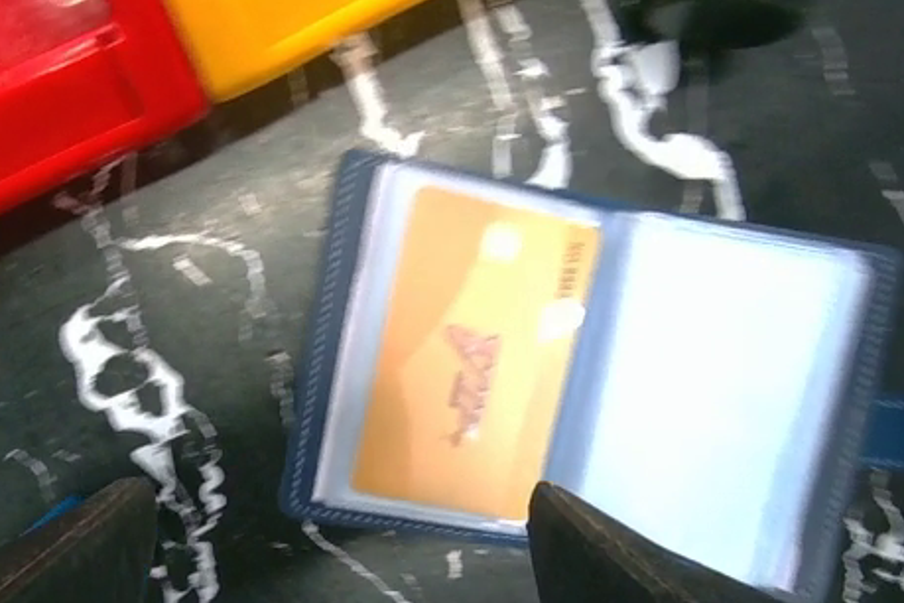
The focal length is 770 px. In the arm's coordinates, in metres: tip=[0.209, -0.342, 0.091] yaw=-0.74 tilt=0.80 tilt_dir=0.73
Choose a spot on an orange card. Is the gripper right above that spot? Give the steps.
Orange card: at (493, 278)
Where the gripper would land: (316, 450)
Gap right in the picture ≈ 0.049 m
Gap up in the picture ≈ 0.049 m
Picture right, in the arm's axes = (cos(yaw), sin(yaw)) = (cos(-0.74), sin(-0.74)) = (0.738, -0.674)
Picture up, in the arm's axes = (-sin(yaw), cos(yaw)) = (0.674, 0.738)
Move = gap right × picture right + gap up × picture up = 0.049 × (0.738, -0.674) + 0.049 × (0.674, 0.738) = (0.069, 0.003) m
Goal = tip + move = (0.209, -0.342) + (0.069, 0.003) = (0.278, -0.339) m
Length of the move = √(0.069² + 0.003²) = 0.069 m
Lined up (within 0.02 m)? 0.069 ≥ 0.02, so no
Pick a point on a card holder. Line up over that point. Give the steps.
Card holder: at (672, 367)
Where the gripper would land: (316, 450)
Gap right in the picture ≈ 0.099 m
Gap up in the picture ≈ 0.024 m
Picture right, in the arm's axes = (cos(yaw), sin(yaw)) = (cos(-0.74), sin(-0.74)) = (0.738, -0.674)
Picture up, in the arm's axes = (-sin(yaw), cos(yaw)) = (0.674, 0.738)
Move = gap right × picture right + gap up × picture up = 0.099 × (0.738, -0.674) + 0.024 × (0.674, 0.738) = (0.089, -0.049) m
Goal = tip + move = (0.209, -0.342) + (0.089, -0.049) = (0.298, -0.391) m
Length of the move = √(0.089² + (-0.049)²) = 0.102 m
Lined up before the move (within 0.02 m)? 0.102 ≥ 0.02, so no
